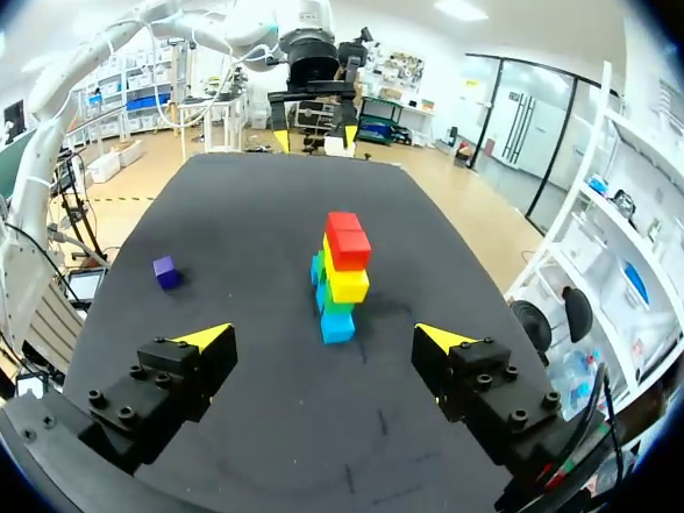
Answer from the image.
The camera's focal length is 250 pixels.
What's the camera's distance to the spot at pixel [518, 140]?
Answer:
2809 millimetres
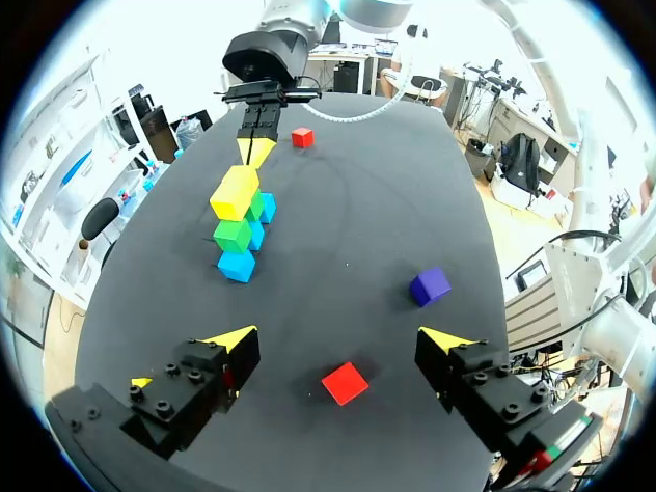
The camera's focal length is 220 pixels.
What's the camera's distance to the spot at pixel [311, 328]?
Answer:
216 millimetres
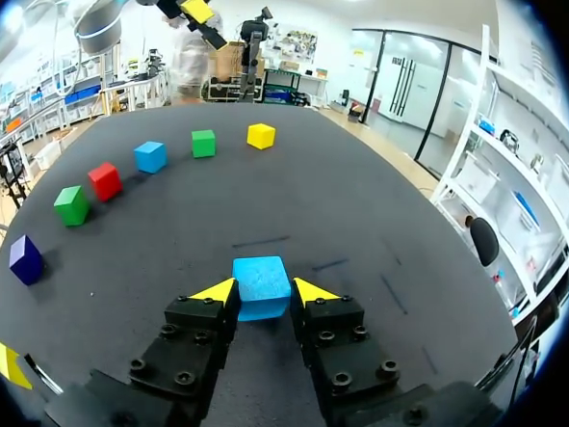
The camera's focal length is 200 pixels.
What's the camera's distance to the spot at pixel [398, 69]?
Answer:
2673 millimetres
